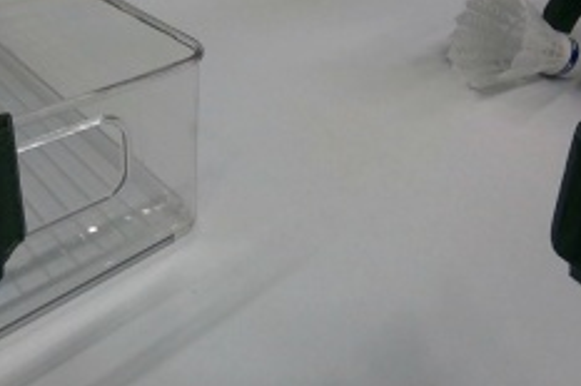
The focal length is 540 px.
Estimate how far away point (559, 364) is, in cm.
17.5
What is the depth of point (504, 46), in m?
0.326
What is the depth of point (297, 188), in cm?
24.3
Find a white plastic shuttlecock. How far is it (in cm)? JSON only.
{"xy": [507, 48], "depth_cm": 32.5}
